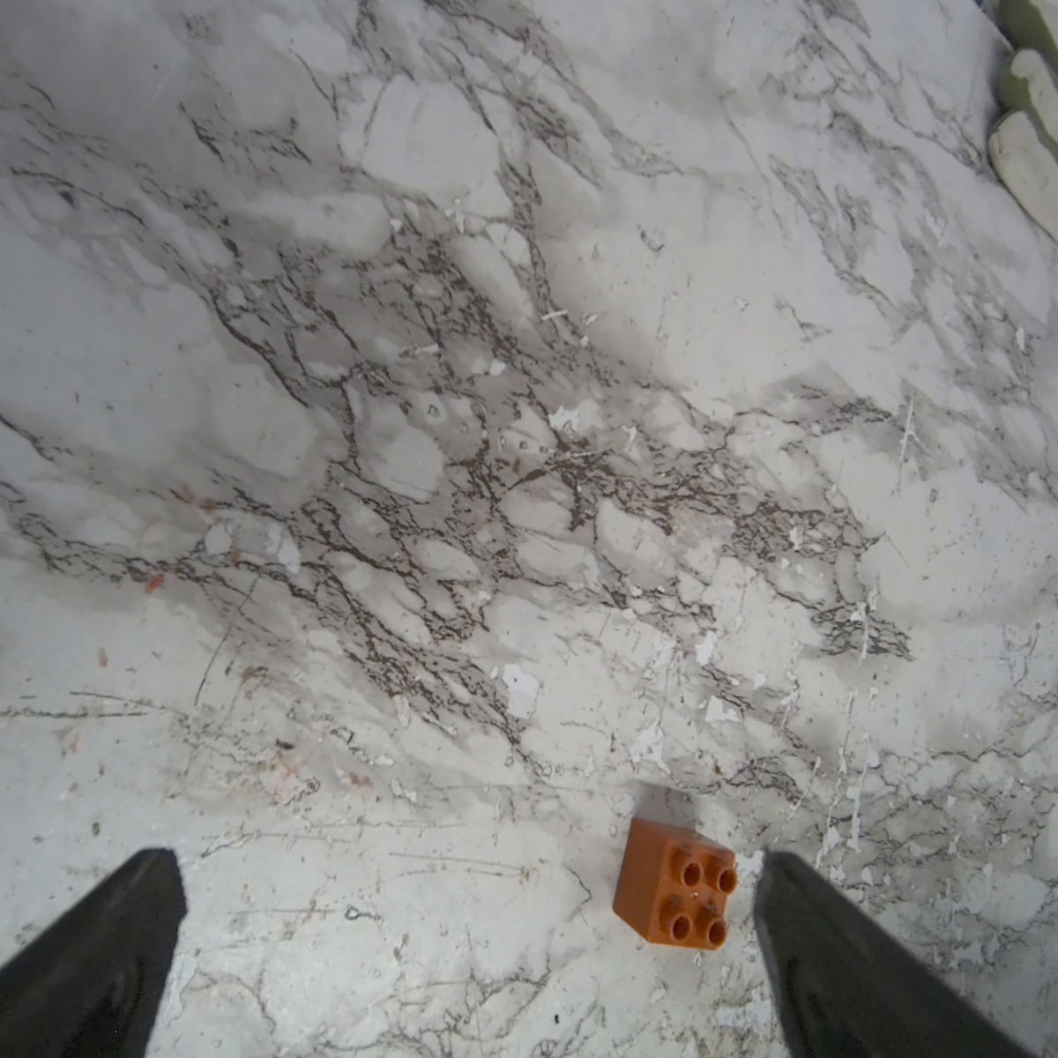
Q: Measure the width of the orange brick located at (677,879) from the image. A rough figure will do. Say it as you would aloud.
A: Four centimetres.
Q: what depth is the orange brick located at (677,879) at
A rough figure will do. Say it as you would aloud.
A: Nineteen centimetres.
